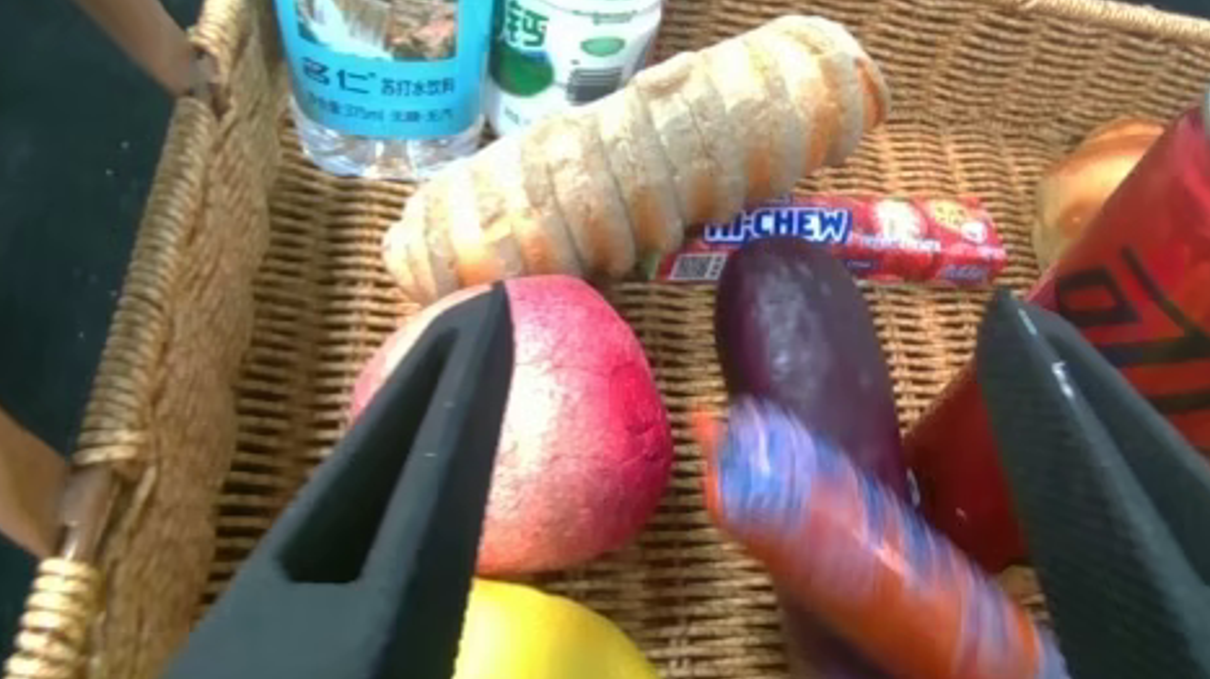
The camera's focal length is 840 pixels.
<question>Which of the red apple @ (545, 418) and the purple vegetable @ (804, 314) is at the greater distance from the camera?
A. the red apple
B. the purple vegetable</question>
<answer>B. the purple vegetable</answer>
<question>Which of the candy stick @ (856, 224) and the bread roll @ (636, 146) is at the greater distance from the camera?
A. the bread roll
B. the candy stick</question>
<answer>B. the candy stick</answer>
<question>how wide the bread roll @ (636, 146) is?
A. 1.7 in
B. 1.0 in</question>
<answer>A. 1.7 in</answer>
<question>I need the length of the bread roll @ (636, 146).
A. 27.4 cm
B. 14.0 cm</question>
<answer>B. 14.0 cm</answer>
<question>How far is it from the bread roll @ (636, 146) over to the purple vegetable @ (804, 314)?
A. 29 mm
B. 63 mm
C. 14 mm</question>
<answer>B. 63 mm</answer>
